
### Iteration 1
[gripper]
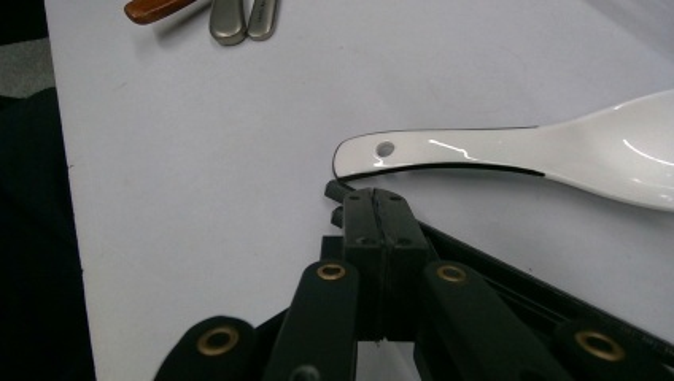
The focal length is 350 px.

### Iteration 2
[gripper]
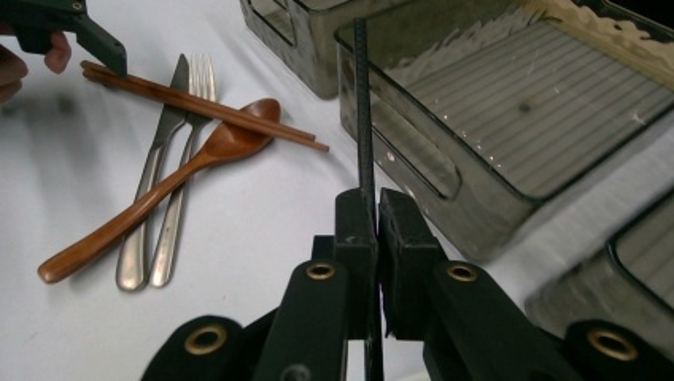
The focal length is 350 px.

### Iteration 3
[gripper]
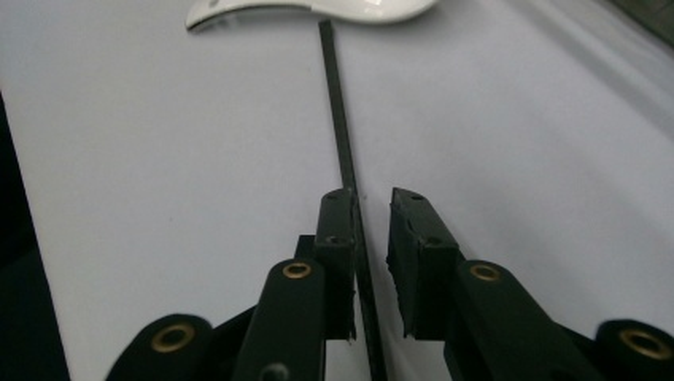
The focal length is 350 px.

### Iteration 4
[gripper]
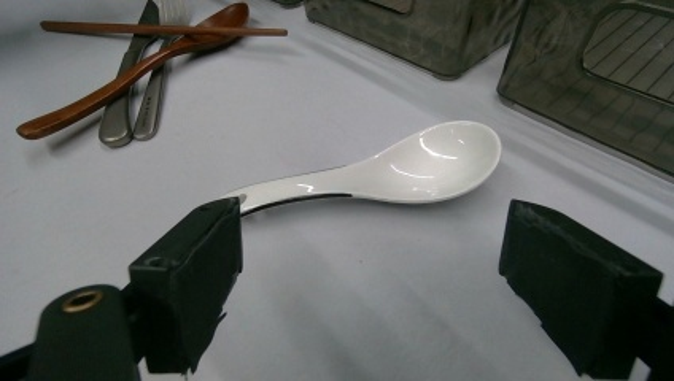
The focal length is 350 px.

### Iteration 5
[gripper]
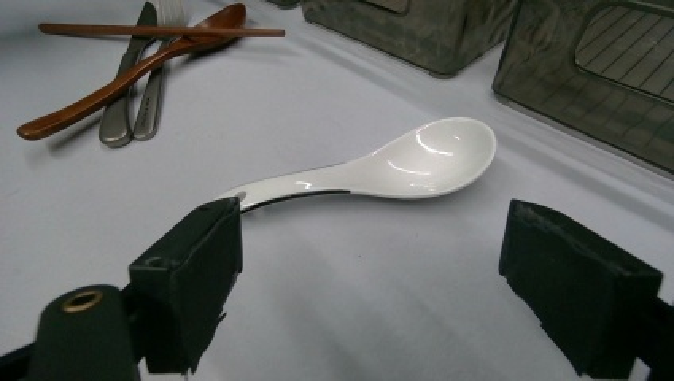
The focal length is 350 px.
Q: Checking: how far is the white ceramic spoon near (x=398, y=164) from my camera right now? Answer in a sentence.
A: Its depth is about 15.9 centimeters.
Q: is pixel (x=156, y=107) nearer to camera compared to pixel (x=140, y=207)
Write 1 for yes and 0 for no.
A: 0
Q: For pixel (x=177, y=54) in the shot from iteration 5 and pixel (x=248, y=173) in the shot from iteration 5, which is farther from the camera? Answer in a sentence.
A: Pixel (x=177, y=54) in the shot from iteration 5 is more distant.
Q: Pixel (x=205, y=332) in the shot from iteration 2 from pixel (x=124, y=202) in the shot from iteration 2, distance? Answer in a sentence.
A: I'd say 22.3 centimeters.
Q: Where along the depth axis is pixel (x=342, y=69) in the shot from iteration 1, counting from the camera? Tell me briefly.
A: Roughly 15.0 centimeters.
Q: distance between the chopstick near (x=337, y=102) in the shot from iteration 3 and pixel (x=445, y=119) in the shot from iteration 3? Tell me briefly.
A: Roughly 4.6 centimeters.
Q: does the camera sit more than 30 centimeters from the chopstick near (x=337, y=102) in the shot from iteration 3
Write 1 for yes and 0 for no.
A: 0
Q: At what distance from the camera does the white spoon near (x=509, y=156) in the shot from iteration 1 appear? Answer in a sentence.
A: I'd say 10.6 centimeters.
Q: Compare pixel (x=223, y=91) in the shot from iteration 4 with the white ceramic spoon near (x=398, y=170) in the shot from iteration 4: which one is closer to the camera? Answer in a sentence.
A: The nearer one is the white ceramic spoon near (x=398, y=170) in the shot from iteration 4.
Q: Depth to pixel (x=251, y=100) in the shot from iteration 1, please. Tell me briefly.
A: Roughly 15.0 centimeters.
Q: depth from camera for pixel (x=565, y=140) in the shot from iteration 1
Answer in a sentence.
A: Its depth is about 10.8 centimeters.
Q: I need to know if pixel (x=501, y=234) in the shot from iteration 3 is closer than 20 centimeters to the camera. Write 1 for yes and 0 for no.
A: 1
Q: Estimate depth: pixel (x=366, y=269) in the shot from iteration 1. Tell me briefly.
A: Estimated at 7.3 centimeters.
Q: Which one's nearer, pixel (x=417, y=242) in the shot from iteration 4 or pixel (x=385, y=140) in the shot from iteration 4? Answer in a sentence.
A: Pixel (x=417, y=242) in the shot from iteration 4 is nearer the lens.
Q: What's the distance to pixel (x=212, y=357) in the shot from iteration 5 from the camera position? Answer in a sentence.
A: It's about 12.2 centimeters away.
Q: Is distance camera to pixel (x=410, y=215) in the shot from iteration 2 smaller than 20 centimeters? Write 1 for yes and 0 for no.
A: 1
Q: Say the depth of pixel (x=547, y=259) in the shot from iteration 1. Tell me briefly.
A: Roughly 10.4 centimeters.
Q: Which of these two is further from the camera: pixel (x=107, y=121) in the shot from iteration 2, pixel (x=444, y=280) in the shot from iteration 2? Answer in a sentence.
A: I'd go with pixel (x=107, y=121) in the shot from iteration 2.
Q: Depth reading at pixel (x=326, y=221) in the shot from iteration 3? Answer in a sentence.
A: That's 8.3 centimeters.
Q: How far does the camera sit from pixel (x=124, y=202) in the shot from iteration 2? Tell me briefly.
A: 24.0 centimeters.
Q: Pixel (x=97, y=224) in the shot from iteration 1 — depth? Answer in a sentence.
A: I'd estimate 13.2 centimeters.
